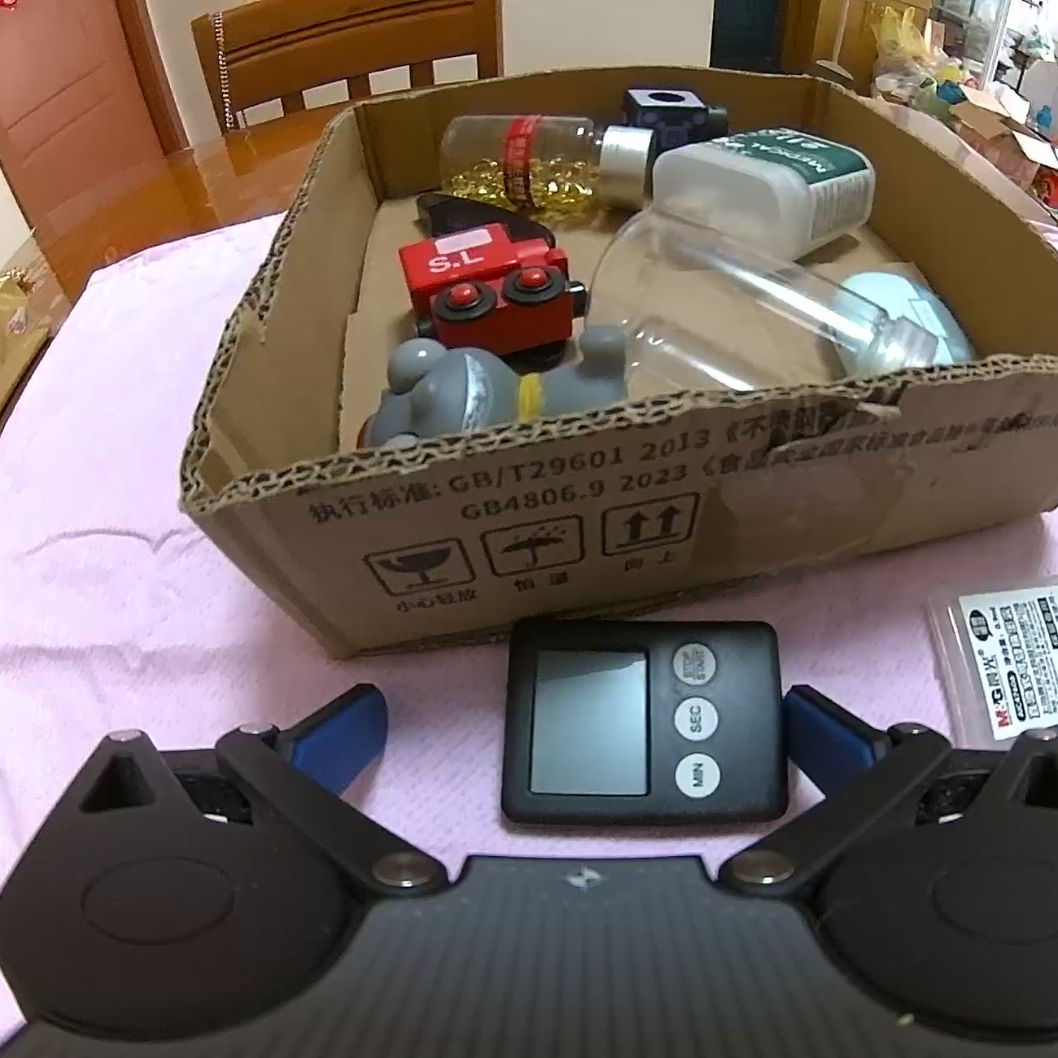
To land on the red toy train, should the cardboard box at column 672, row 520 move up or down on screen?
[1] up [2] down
1
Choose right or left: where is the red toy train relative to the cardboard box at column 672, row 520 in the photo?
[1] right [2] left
2
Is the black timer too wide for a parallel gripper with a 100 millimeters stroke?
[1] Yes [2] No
2
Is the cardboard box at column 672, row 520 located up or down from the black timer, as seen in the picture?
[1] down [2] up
2
